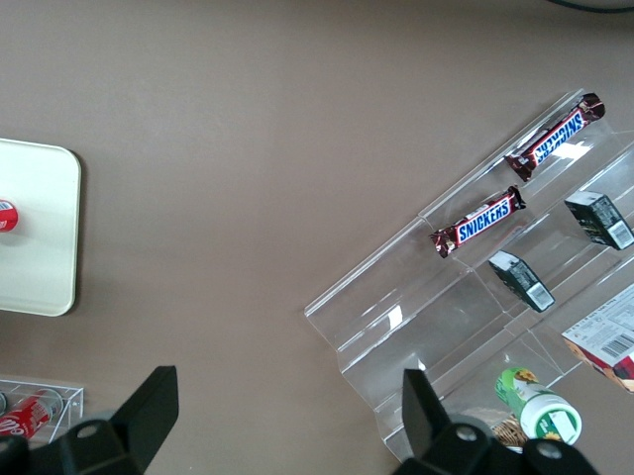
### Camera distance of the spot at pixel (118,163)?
Approx. 23.3 inches

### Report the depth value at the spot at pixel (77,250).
Approx. 24.0 inches

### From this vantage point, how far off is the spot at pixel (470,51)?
Approx. 22.4 inches

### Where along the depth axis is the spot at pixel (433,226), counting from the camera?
Approx. 23.2 inches

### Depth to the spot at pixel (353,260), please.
Approx. 23.9 inches

